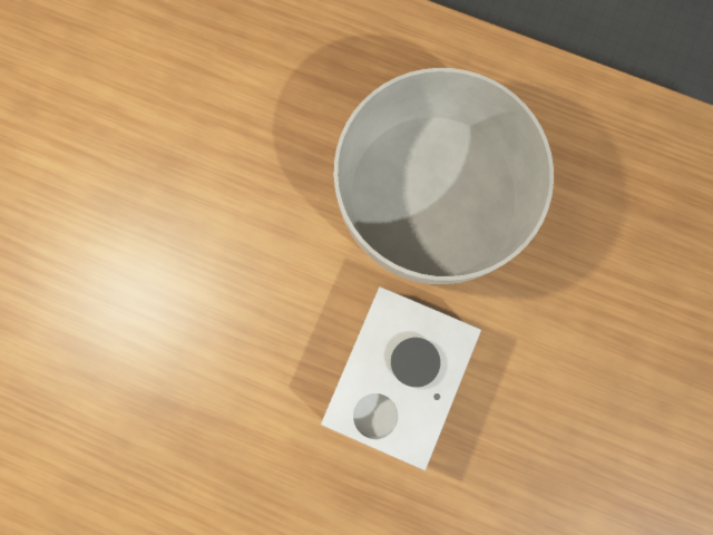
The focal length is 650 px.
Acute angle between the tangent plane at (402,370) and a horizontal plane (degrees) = 0
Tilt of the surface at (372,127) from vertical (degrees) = 12
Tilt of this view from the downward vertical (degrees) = 8
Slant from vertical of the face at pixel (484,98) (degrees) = 4
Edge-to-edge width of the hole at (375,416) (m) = 0.040
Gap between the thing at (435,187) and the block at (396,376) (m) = 0.016
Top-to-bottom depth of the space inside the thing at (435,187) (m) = 0.080
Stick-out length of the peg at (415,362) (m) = 0.008
